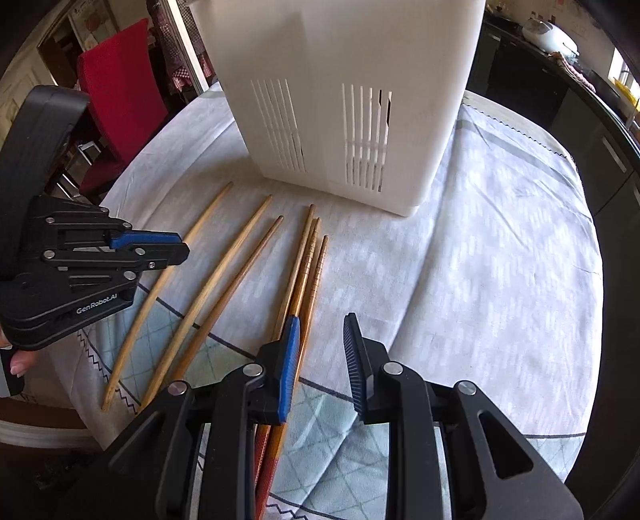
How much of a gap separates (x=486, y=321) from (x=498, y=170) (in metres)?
0.15

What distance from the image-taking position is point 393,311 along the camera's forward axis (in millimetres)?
142

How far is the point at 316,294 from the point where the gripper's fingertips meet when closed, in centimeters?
2.8

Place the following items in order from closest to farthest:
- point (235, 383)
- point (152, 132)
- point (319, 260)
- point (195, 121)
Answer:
point (235, 383), point (319, 260), point (195, 121), point (152, 132)

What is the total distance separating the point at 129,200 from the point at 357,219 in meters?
0.26

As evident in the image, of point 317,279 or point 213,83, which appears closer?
point 317,279

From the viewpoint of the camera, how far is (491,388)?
0.11m

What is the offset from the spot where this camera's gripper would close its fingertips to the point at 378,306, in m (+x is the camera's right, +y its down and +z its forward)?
(0.035, -0.011, 0.015)

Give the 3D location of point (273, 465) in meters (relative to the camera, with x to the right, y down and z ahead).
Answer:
(-0.026, 0.117, 0.106)

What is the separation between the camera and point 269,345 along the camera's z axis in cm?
9.5

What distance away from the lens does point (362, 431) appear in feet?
0.37

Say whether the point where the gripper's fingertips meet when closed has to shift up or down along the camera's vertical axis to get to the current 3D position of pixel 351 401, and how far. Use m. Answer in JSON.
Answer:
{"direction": "down", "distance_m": 0.041}

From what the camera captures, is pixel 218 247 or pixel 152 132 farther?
pixel 152 132

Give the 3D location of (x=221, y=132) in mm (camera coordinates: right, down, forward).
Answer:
(-111, -152, 240)

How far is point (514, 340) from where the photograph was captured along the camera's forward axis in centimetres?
12.1

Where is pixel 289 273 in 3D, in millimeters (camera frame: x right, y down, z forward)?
(-18, 6, 159)

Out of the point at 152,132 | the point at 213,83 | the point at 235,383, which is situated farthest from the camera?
the point at 152,132

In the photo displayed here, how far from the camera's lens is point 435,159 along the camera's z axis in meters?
0.11

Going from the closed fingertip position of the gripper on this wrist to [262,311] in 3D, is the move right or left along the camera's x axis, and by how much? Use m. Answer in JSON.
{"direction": "left", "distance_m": 0.036}

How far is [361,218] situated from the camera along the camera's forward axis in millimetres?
170

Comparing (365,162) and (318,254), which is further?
(318,254)

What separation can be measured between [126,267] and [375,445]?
0.17 metres

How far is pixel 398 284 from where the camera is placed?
0.486ft

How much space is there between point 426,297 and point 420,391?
0.09m

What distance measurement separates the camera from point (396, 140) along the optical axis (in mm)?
109

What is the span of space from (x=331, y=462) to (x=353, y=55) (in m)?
0.20

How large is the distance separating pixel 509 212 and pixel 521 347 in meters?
0.11
